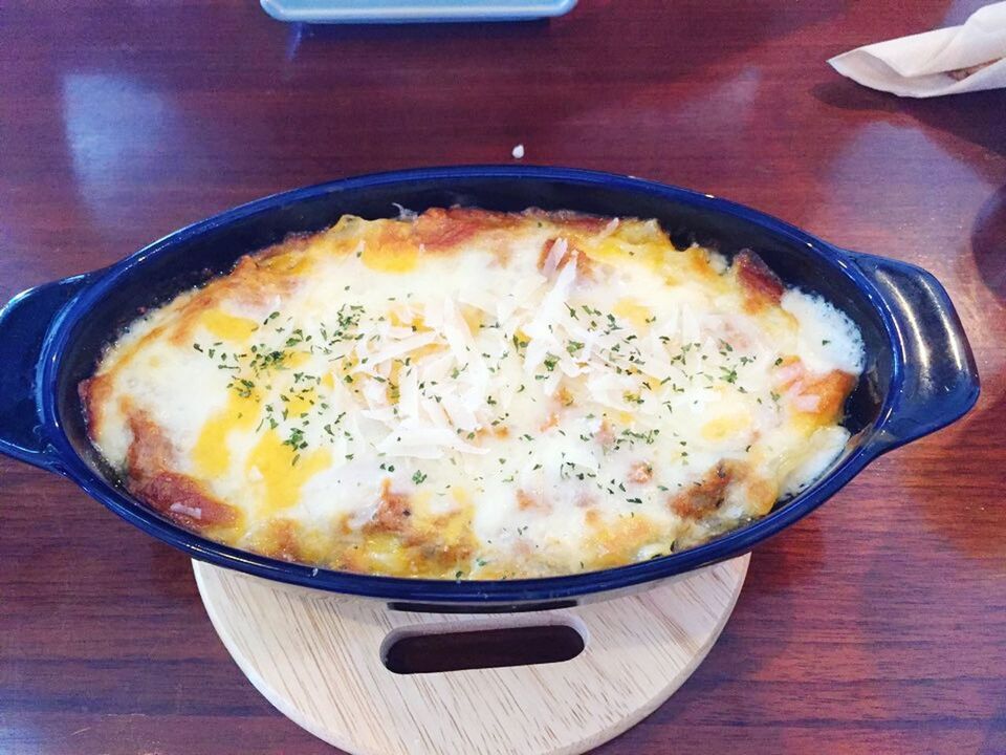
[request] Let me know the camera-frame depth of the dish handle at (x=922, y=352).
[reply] 32.5cm
